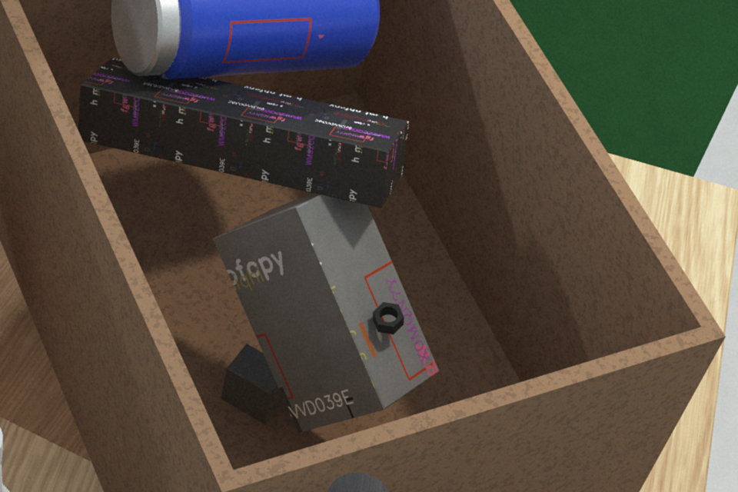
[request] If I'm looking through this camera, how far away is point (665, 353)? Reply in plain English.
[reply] Point (665, 353) sits about 40.4 in away.
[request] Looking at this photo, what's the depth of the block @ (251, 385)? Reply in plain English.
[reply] Roughly 46.8 in from the viewpoint.
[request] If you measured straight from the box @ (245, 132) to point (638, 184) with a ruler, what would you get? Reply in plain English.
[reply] Roughly 15.7 in in a straight line.
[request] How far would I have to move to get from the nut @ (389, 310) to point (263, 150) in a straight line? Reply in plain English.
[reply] ~4.7 in
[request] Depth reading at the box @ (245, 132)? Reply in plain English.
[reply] The box @ (245, 132) sits about 43.5 in away.
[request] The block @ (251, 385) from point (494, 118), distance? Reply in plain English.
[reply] Straight line: 9.0 in.
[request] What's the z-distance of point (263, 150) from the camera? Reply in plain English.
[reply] Close to 43.6 in.
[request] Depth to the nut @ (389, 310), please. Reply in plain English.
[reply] I'd say 43.8 in.
